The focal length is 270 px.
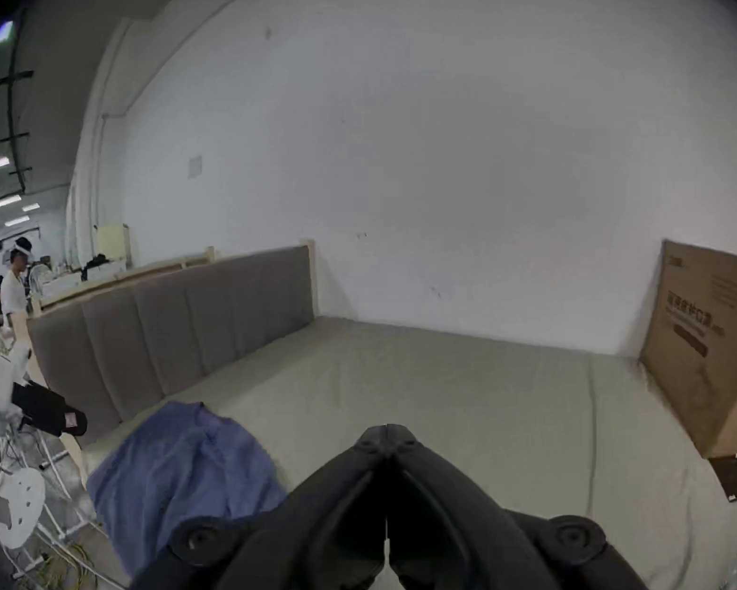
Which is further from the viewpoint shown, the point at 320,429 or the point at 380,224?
the point at 380,224

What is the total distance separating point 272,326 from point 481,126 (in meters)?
1.121

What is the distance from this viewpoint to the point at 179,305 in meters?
0.682

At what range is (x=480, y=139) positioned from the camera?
2.741ft

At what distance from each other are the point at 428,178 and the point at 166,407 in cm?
116.4

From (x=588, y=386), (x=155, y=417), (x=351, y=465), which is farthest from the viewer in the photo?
(x=588, y=386)

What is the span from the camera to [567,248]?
78.6cm

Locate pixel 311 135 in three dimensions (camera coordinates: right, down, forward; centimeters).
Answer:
(-28.0, -76.3, 113.5)

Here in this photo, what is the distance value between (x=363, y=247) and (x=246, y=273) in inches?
19.59

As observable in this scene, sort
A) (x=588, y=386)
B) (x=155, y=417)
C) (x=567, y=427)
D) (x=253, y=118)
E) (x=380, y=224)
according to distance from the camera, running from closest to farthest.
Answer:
1. (x=567, y=427)
2. (x=155, y=417)
3. (x=588, y=386)
4. (x=380, y=224)
5. (x=253, y=118)

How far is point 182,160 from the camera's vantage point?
1.643 metres

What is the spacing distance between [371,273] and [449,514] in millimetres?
1130

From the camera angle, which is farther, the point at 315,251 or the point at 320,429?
the point at 315,251

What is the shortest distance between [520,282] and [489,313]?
0.171 m

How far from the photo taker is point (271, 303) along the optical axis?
1034 mm

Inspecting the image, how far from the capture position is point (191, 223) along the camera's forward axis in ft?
5.691

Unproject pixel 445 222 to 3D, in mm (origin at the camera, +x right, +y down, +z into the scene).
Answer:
(289, -280, 976)

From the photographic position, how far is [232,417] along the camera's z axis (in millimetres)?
568

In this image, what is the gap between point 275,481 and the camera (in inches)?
15.47

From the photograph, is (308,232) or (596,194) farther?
(308,232)

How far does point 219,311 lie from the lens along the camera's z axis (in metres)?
0.816

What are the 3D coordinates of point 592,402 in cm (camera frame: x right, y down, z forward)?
(61.3, 28.2, 52.0)

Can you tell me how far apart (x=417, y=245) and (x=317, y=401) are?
702 mm
